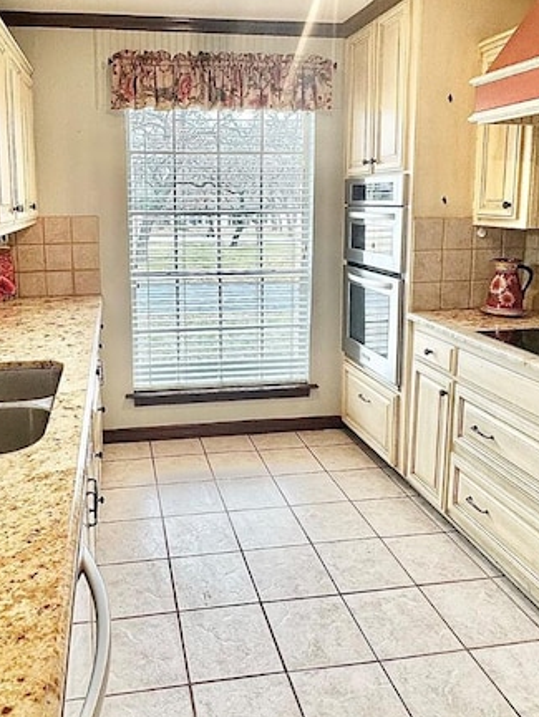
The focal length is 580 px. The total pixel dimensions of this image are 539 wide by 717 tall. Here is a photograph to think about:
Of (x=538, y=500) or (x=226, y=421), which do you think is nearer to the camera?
(x=538, y=500)

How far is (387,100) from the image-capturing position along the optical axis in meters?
2.91

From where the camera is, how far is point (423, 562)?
103 inches

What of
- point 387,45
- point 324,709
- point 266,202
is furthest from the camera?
point 266,202

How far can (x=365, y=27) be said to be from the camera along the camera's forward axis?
3.04 meters

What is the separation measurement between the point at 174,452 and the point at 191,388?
391mm

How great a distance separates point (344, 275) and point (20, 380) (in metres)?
2.17

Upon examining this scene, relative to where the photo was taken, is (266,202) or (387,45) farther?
(266,202)

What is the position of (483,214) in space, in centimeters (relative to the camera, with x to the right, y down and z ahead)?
(97, -70, 281)

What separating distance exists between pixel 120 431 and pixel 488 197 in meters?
2.37

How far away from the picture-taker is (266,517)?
286 cm

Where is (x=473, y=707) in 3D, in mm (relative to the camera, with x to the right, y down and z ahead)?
(560, 980, 1937)

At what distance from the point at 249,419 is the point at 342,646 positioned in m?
1.74

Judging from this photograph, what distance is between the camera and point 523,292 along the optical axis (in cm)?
292

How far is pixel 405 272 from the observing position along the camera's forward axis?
294 centimetres

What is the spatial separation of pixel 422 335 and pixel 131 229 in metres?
1.67

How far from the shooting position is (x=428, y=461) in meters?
2.91

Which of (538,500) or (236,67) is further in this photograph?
(236,67)

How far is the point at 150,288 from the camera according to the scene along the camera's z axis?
11.0 feet

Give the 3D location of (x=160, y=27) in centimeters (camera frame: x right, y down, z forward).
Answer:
(-60, -183, 292)

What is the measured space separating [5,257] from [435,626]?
8.63 feet

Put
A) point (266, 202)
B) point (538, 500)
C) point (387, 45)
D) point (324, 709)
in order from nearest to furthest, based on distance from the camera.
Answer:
1. point (324, 709)
2. point (538, 500)
3. point (387, 45)
4. point (266, 202)

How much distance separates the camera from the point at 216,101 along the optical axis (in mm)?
3057
